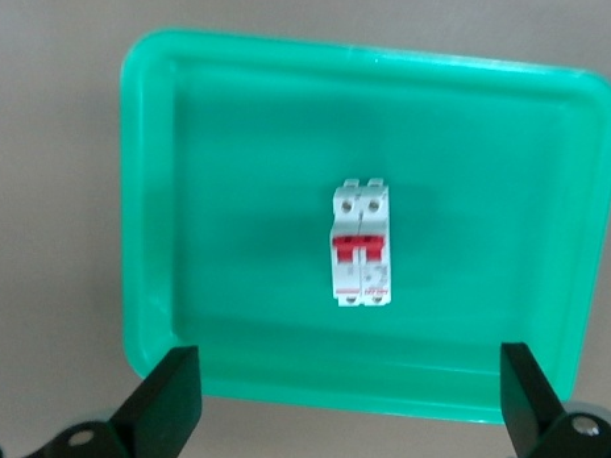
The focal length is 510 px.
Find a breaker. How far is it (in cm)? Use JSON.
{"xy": [361, 270], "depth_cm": 31.4}
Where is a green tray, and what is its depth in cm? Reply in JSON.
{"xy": [495, 153], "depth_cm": 36.2}
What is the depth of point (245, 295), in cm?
39.0
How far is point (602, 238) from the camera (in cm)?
34.3
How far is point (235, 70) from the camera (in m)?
0.35
